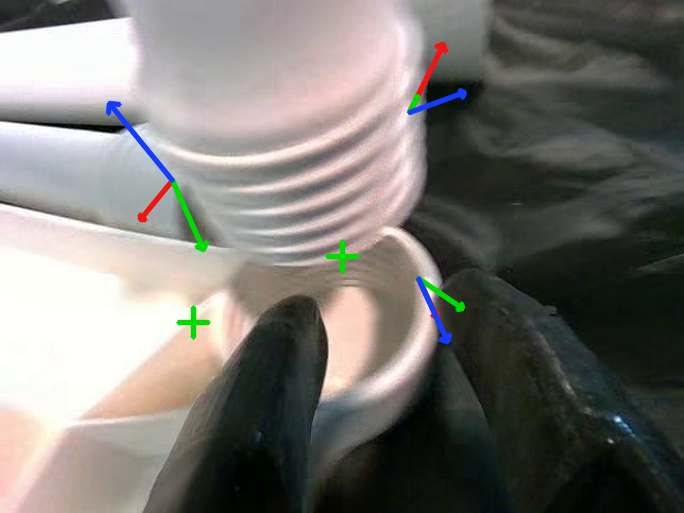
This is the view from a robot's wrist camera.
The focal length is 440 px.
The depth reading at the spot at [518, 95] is 8.3 inches.
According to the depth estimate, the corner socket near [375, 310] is 5.5 inches from the camera.
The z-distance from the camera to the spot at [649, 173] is 6.6 inches.
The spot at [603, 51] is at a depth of 8.7 inches.
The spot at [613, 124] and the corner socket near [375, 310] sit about 5.5 inches from each other.
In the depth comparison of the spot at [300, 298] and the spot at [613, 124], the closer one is the spot at [300, 298].
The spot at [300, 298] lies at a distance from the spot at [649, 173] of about 6.2 inches.
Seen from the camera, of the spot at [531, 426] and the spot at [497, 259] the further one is the spot at [497, 259].
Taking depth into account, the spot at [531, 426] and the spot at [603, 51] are 9.1 inches apart.
